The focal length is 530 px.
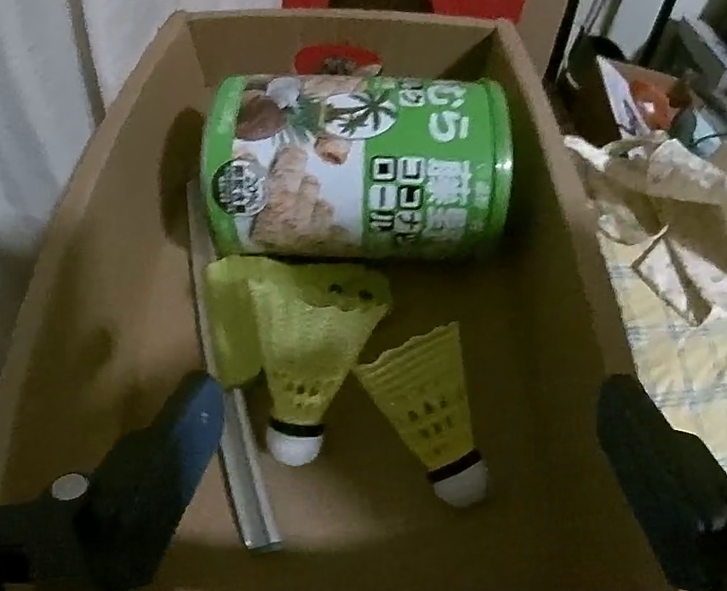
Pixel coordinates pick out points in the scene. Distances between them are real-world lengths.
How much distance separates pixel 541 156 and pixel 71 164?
0.28 meters

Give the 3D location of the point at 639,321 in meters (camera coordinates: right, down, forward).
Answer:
(0.171, 0.020, 0.297)

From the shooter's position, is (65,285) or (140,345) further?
(140,345)

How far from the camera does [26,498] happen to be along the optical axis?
15.4 centimetres

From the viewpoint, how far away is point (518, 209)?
267mm

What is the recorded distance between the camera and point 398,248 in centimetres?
25.5

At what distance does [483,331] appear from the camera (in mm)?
283

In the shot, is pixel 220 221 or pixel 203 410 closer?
pixel 203 410

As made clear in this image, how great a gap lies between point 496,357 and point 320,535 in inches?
5.12

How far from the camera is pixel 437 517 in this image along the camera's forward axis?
0.23 m

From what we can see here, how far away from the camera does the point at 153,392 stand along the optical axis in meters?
0.26

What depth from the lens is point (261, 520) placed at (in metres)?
0.22

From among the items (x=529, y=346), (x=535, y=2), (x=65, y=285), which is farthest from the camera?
(x=535, y=2)

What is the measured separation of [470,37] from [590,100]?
46.4cm

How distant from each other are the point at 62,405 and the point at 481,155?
0.697ft

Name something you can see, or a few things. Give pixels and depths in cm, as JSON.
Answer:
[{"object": "grey strip", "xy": [248, 480], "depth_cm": 22.8}, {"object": "green snack can", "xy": [358, 165], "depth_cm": 22.8}, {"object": "brown cardboard box", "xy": [592, 284], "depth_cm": 19.4}]

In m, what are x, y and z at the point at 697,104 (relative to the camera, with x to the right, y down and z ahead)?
(0.525, -0.291, 0.666)

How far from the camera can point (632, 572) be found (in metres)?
0.14
